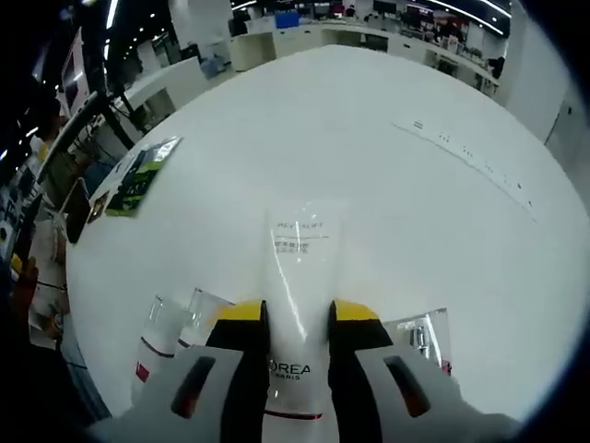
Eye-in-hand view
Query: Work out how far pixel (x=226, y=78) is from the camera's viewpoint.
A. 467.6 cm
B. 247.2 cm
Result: B. 247.2 cm
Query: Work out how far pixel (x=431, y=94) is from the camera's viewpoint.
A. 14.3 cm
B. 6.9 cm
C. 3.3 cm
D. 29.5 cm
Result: D. 29.5 cm
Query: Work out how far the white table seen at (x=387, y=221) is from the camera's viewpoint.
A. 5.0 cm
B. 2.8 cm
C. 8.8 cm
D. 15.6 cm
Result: D. 15.6 cm
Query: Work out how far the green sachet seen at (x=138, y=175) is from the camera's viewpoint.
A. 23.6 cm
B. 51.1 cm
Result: A. 23.6 cm
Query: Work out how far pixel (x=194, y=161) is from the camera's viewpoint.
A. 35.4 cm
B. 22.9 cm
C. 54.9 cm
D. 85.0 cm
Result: B. 22.9 cm
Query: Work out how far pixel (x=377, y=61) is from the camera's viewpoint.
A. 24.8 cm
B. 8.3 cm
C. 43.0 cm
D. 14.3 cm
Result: C. 43.0 cm
